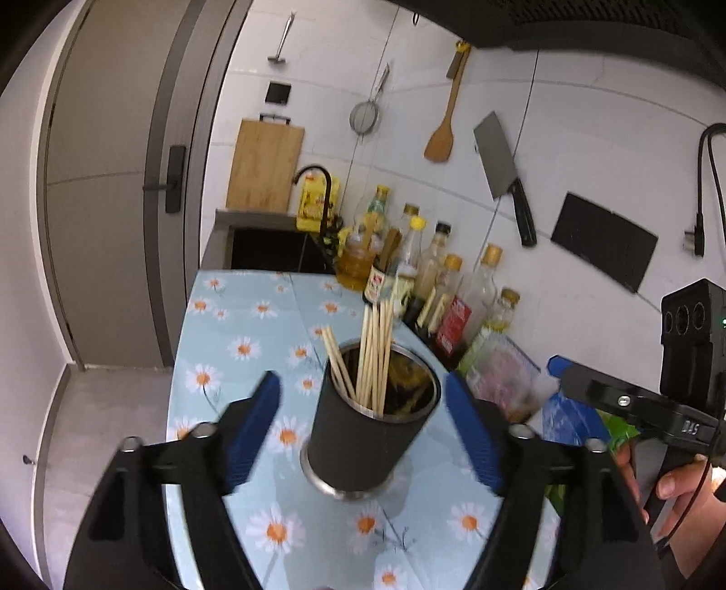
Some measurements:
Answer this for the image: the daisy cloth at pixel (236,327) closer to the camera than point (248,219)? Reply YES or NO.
YES
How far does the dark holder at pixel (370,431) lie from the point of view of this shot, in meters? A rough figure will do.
Roughly 0.21 m
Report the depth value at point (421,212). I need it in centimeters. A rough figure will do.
Roughly 69 cm
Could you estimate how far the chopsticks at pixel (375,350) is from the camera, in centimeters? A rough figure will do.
Roughly 27 cm
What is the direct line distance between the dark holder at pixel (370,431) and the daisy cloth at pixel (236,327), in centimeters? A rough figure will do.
Roughly 38 cm
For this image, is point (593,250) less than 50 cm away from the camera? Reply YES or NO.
YES
